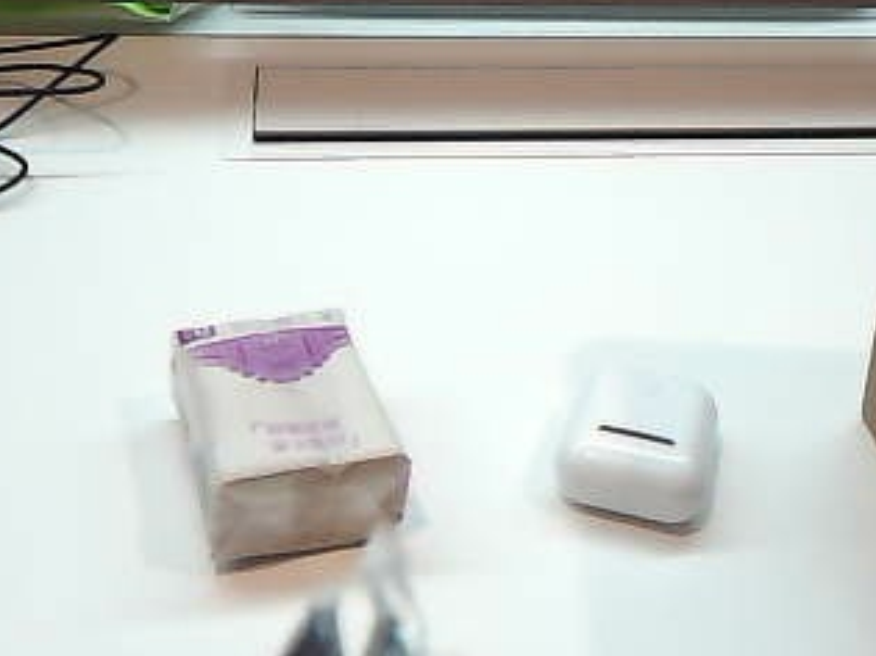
Operator: the tissue pack, width
Robot: 0.054 m
Operator: Give the depth of the small white case relative to the camera.
Robot: 0.344 m
Operator: Give the 3D distance separating the small white case @ [643, 446] and the tissue pack @ [285, 435].
Robot: 0.097 m
Operator: the depth at the tissue pack?
Robot: 0.326 m
